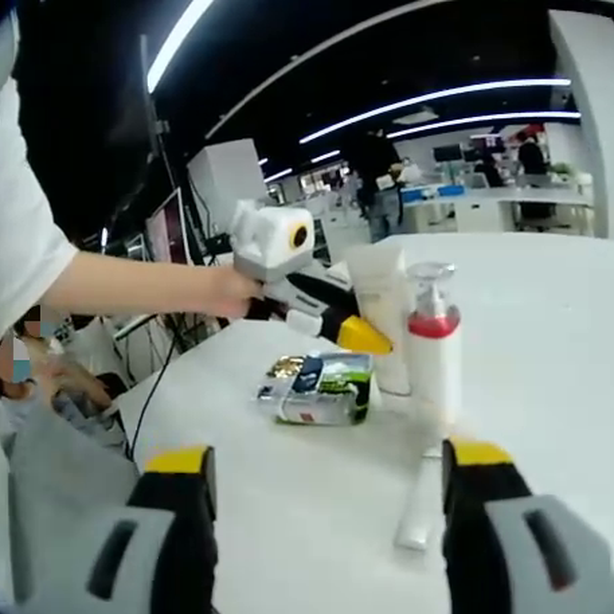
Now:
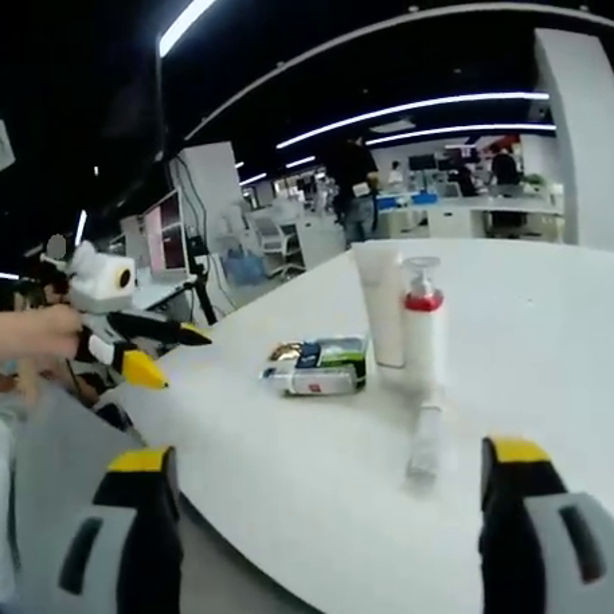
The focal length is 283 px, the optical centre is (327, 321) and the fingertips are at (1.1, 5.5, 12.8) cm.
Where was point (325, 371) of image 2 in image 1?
[320, 397]
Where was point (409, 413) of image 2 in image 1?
[412, 453]
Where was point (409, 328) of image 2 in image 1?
[415, 351]
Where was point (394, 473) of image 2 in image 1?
[389, 532]
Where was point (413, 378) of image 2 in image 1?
[420, 411]
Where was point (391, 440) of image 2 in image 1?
[391, 486]
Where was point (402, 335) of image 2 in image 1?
[408, 358]
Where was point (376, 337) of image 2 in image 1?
[379, 358]
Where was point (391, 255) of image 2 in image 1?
[393, 263]
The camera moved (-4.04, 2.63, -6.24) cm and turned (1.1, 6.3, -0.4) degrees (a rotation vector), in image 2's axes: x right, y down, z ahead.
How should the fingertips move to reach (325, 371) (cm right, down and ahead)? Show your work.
Same point in image 1: (320, 397)
Lens distortion: small
Without the rotation = (320, 397) rotated by (-1.1, -6.3, 0.4) degrees = (288, 403)
Disparity in x = 288 − 325 = -37 px
Pixels from centre = 288 − 327 = -39 px
Depth = (focal length × move right − pixels from centre × move ahead) ÷ disparity = (283 × (-4.04) − (-39) × (-6.24)) ÷ (-37) = (-1143.32 − 243.36) ÷ (-37) = -1386.68 ÷ (-37) = 37.5 cm
Right of the camera = (x − centre x) × depth ÷ focal length = (325 − 327) × 37.5 ÷ 283 = -0.3 cm
Down from the camera = (y − centre y) × depth ÷ focal length = (371 − 321) × 37.5 ÷ 283 = 6.6 cm
Offset = (right, down, depth) − fingertips = (-0.3, 6.6, 37.5) − (1.1, 5.5, 12.8) = (-1.4, 1.1, 24.7) cm
Would the fingertips close on that exact spot? no
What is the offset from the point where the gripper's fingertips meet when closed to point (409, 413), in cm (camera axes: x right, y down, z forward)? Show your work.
Same point in image 1: (412, 453)
Lens distortion: too large to triangulate
Depth ≈ 30.7 cm
Right of the camera ≈ 9.4 cm
Down from the camera ≈ 10.6 cm
Offset = (right, down, depth) − fingertips = (9.4, 10.6, 30.7) − (1.1, 5.5, 12.8) = (8.3, 5.1, 17.9) cm
Would the fingertips close on that exact spot? no
